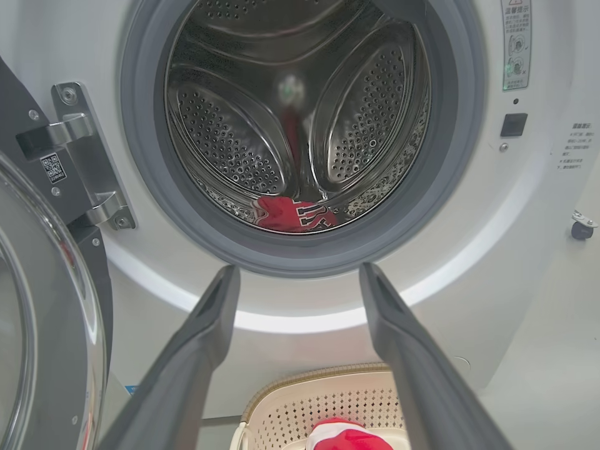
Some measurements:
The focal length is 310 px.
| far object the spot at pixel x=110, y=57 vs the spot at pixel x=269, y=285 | the spot at pixel x=269, y=285 |
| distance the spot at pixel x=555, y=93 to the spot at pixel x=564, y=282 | 676 mm |
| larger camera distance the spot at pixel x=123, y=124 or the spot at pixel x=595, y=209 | the spot at pixel x=595, y=209 |
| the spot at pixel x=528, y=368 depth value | 553 mm |
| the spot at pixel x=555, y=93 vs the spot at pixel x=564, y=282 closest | the spot at pixel x=555, y=93 |
